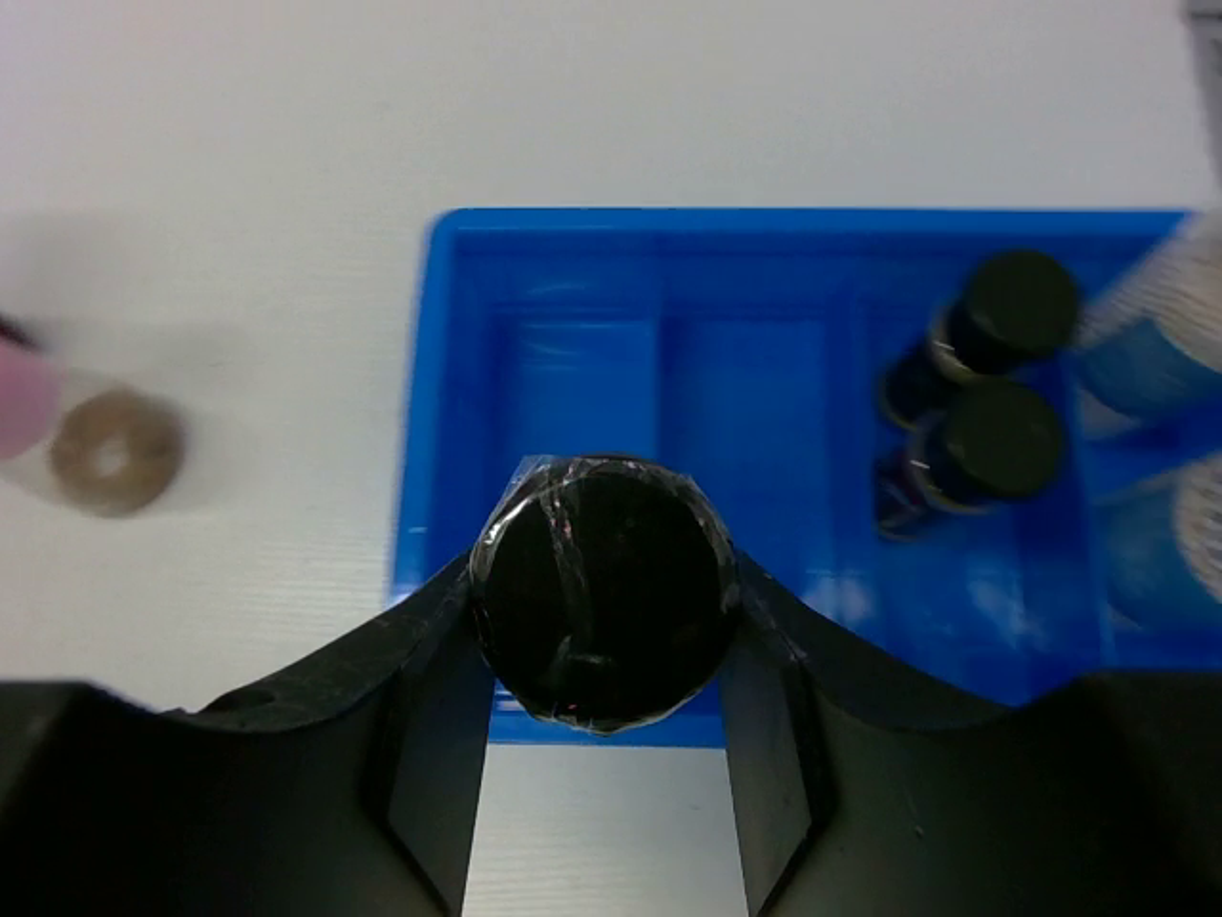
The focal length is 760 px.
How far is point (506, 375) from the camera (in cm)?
35.9
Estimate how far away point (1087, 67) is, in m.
0.39
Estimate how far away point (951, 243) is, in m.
0.30
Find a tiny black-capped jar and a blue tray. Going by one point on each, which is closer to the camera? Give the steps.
Tiny black-capped jar: at (990, 449), depth ≈ 23.5 cm
Blue tray: at (715, 344), depth ≈ 35.9 cm
Compare the depths: 23.5 < 35.9
Closer: tiny black-capped jar
